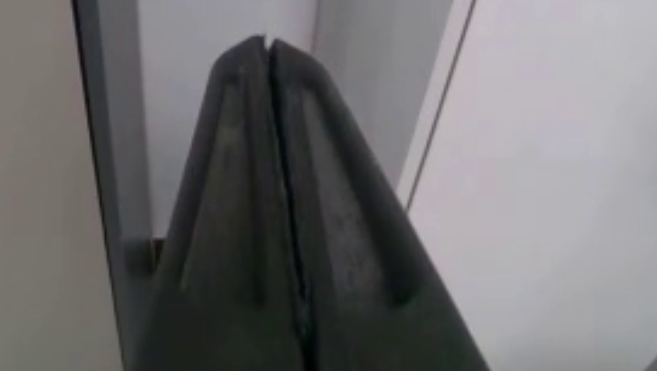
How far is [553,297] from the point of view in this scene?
2.047 ft

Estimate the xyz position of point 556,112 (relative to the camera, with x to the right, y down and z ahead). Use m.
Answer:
(0.122, -0.041, 0.460)

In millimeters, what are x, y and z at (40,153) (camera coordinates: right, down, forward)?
(-165, -17, 434)

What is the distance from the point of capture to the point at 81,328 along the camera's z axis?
592 mm

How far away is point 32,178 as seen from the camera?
45.0 centimetres

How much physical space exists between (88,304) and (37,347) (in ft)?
0.254

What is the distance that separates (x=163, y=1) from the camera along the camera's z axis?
0.706 metres

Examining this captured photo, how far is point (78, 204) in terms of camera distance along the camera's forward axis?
0.475 meters

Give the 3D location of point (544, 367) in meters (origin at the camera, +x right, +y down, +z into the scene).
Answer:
(0.175, 0.150, 0.721)

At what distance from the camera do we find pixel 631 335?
68.9cm

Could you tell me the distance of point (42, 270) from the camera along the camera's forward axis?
525mm

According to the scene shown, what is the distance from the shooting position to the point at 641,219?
55.6 centimetres

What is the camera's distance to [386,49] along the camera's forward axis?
50.7 centimetres

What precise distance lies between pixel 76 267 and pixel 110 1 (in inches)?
7.88
